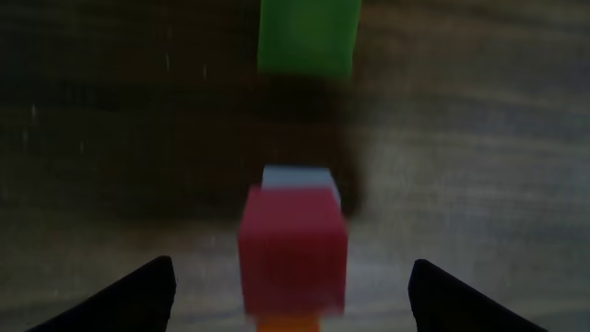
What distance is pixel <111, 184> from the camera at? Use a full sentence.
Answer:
The range from the camera to pixel <111, 184> is 12.2 centimeters.
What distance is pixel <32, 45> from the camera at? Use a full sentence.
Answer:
The range from the camera to pixel <32, 45> is 10.5 centimeters.
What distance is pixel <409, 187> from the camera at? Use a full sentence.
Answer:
The range from the camera to pixel <409, 187> is 12.5 centimeters.
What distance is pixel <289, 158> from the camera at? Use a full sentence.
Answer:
The range from the camera to pixel <289, 158> is 12.0 centimeters.
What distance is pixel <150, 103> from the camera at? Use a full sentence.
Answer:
The range from the camera to pixel <150, 103> is 11.2 centimeters.
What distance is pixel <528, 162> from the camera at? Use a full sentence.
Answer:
The range from the camera to pixel <528, 162> is 12.3 centimeters.
